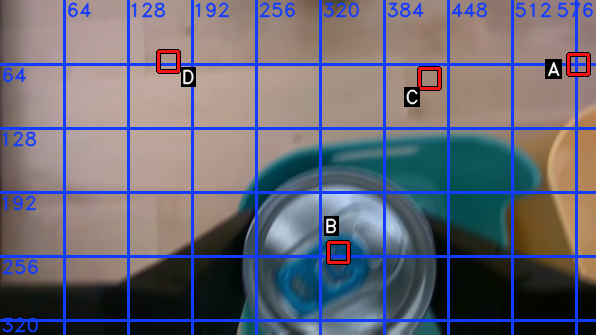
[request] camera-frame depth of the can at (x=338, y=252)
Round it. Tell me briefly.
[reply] The camera is 8 centimetres from the can at (x=338, y=252).
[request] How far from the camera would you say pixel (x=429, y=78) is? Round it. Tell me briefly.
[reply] It's about 23 centimetres away.
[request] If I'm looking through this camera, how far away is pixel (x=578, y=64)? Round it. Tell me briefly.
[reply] Looks like 22 centimetres.
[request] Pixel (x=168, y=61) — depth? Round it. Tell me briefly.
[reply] It's 23 centimetres away.
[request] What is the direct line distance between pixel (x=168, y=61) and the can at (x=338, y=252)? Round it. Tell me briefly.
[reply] 22 centimetres
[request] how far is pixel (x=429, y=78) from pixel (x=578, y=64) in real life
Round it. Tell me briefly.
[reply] That's roughly 11 centimetres.
